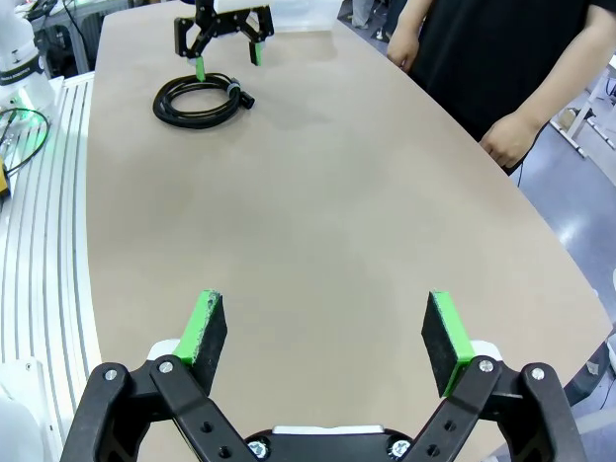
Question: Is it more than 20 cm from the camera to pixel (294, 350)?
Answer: Yes

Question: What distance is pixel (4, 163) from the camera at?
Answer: 59.3 cm

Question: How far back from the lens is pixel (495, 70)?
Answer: 60.5 cm

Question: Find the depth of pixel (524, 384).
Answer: 8.3 cm

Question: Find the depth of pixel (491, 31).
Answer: 56.6 cm

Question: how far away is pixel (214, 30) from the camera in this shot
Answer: 43.7 cm

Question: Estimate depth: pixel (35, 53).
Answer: 59.9 cm

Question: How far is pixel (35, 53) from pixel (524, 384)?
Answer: 100.3 cm

